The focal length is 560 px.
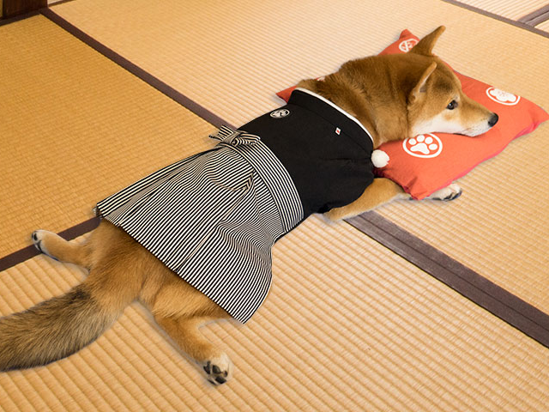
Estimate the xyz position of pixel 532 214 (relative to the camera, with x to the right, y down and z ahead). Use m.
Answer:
(0.91, 0.03, 2.02)

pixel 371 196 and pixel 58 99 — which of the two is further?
pixel 58 99

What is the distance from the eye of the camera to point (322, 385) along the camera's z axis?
1474 millimetres

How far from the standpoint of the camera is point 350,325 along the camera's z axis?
1.62 m

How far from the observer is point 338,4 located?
3204 mm

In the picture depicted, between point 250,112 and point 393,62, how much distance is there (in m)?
0.66

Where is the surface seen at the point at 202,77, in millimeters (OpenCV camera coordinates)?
(-330, -583, 2535)

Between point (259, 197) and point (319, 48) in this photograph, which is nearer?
point (259, 197)

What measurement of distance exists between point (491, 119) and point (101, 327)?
153cm

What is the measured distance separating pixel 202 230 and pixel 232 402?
0.44m

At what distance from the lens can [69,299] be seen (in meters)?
1.36

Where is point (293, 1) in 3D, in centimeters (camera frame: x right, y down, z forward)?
(11, -118, 323)

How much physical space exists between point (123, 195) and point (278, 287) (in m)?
0.53

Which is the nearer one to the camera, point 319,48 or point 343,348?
point 343,348

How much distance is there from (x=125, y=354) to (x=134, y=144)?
0.92 m

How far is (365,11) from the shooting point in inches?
124

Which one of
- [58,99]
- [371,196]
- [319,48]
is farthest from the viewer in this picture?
[319,48]

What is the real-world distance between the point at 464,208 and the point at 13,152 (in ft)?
5.43

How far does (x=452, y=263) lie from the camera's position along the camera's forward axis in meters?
1.82

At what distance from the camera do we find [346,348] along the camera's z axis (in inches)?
61.4

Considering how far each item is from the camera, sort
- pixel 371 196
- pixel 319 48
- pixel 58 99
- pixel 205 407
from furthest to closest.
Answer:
pixel 319 48 → pixel 58 99 → pixel 371 196 → pixel 205 407

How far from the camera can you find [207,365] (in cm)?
142

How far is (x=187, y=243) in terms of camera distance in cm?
140
